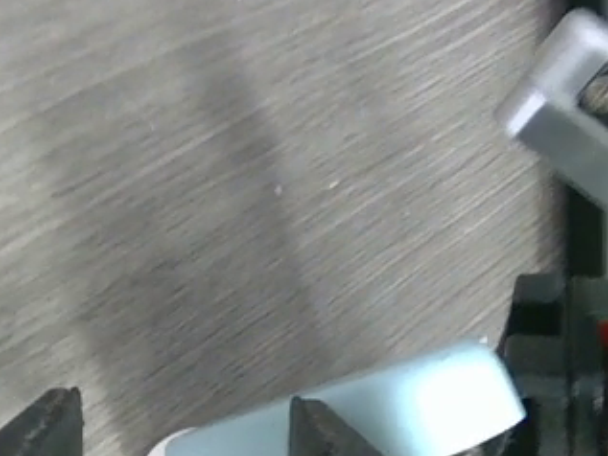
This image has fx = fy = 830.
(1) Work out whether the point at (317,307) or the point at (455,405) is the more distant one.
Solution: the point at (317,307)
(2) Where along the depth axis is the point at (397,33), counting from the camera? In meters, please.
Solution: 0.286 m
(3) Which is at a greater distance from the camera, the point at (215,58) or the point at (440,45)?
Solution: the point at (440,45)
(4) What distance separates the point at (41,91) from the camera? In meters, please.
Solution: 0.206 m
